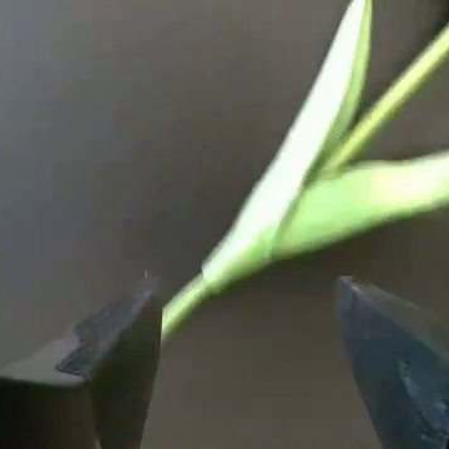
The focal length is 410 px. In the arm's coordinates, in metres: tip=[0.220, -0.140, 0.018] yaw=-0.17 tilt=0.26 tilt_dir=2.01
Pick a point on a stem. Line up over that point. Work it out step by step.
Stem: at (186, 299)
Where the gripper would land: (263, 267)
Offset right in the picture ≈ -0.027 m
Offset up in the picture ≈ -0.013 m
Picture right, in the arm's axes = (cos(yaw), sin(yaw)) = (cos(-0.17), sin(-0.17)) = (0.986, -0.169)
Picture up, in the arm's axes = (-sin(yaw), cos(yaw)) = (0.169, 0.986)
Move = offset right × picture right + offset up × picture up = -0.027 × (0.986, -0.169) + (-0.013) × (0.169, 0.986) = (-0.029, -0.008) m
New position = tip + move = (0.220, -0.140) + (-0.029, -0.008) = (0.191, -0.148) m
Distance to move = √((-0.029)² + (-0.008)²) = 0.030 m
Lined up before the move (within 0.02 m)? 0.030 ≥ 0.02, so no
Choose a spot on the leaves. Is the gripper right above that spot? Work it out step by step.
Leaves: at (349, 187)
Where the gripper would land: (263, 267)
Offset right in the picture ≈ 0.027 m
Offset up in the picture ≈ 0.028 m
Picture right, in the arm's axes = (cos(yaw), sin(yaw)) = (cos(-0.17), sin(-0.17)) = (0.986, -0.169)
Picture up, in the arm's axes = (-sin(yaw), cos(yaw)) = (0.169, 0.986)
Move = offset right × picture right + offset up × picture up = 0.027 × (0.986, -0.169) + 0.028 × (0.169, 0.986) = (0.031, 0.023) m
New position = tip + move = (0.220, -0.140) + (0.031, 0.023) = (0.251, -0.117) m
Distance to move = √(0.031² + 0.023²) = 0.039 m
Lined up (within 0.02 m)? 0.039 ≥ 0.02, so no
